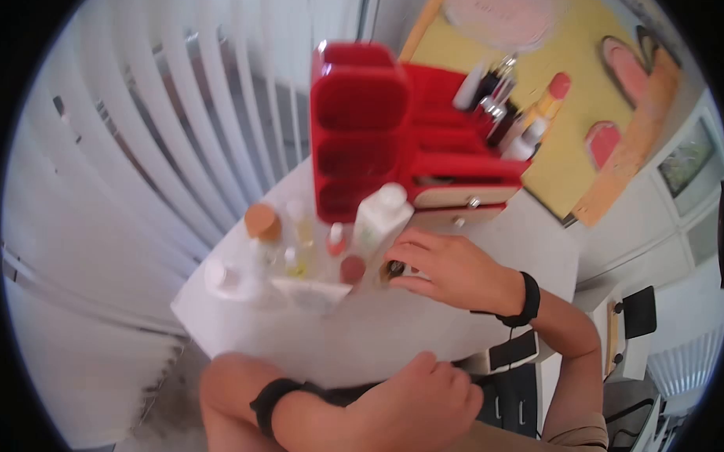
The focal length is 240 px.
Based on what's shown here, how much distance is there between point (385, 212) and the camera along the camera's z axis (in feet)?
0.872

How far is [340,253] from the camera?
1.269 feet

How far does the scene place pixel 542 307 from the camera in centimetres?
22.9

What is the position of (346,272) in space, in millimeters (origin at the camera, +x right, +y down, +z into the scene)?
(-19, 58, 294)

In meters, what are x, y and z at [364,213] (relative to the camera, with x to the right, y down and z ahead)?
(0.003, -0.015, 0.281)

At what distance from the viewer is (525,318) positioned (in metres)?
0.220

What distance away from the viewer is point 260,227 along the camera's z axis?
1.078ft

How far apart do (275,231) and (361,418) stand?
0.979ft

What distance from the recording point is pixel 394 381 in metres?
0.147

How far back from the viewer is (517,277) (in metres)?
0.228

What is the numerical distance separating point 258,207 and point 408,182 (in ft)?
0.716

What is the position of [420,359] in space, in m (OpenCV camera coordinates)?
(0.049, 0.114, 0.179)

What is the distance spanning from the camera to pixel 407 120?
283 millimetres

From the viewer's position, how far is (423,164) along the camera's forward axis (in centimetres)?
31.7
